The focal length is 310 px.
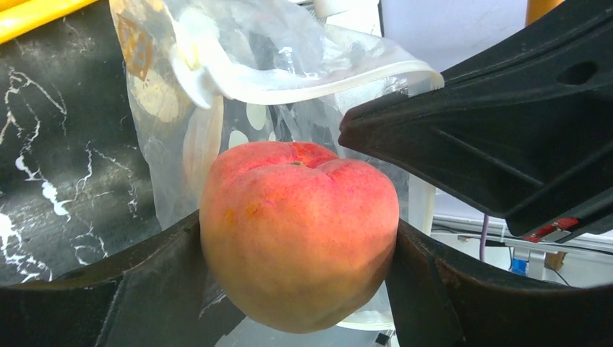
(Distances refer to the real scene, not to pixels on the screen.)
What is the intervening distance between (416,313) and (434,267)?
0.02 metres

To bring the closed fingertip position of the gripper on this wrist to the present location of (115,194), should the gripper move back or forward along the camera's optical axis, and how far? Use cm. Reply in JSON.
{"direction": "forward", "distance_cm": 12.4}

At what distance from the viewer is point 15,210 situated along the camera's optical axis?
0.22m

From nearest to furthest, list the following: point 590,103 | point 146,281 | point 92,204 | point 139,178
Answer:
point 146,281 → point 590,103 → point 92,204 → point 139,178

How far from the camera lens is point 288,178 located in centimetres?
9.8

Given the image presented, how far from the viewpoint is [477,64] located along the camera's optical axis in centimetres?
11.4

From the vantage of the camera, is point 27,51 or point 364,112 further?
point 27,51

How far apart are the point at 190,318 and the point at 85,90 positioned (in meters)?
0.23

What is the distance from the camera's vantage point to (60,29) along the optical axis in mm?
233

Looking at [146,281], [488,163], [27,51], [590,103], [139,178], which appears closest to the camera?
[146,281]

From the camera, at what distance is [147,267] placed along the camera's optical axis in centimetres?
7.9

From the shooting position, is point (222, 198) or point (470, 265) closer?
point (470, 265)

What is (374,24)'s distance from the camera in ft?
1.69

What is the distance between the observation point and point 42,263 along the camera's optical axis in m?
0.23

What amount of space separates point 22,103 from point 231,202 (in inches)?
8.72

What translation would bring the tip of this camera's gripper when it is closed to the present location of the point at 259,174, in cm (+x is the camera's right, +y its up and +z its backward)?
(-1.1, 1.8, 4.9)

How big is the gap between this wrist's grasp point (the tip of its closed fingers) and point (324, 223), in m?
0.06

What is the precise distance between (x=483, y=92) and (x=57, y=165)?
0.28 m

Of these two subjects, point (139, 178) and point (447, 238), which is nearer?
point (139, 178)

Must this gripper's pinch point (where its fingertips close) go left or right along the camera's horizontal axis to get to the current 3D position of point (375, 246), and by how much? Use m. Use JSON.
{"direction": "right", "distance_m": 0.027}

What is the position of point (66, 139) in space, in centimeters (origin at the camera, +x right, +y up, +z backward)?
(-18.4, 2.9, -24.1)

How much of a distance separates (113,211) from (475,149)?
0.923 feet

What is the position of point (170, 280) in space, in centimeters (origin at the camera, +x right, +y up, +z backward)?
(-3.8, -3.0, -9.0)

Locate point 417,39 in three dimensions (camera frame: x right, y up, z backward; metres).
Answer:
(0.274, 0.323, -0.731)

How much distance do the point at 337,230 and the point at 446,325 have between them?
37 mm

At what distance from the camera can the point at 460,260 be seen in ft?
0.27

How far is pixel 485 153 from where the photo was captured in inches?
4.75
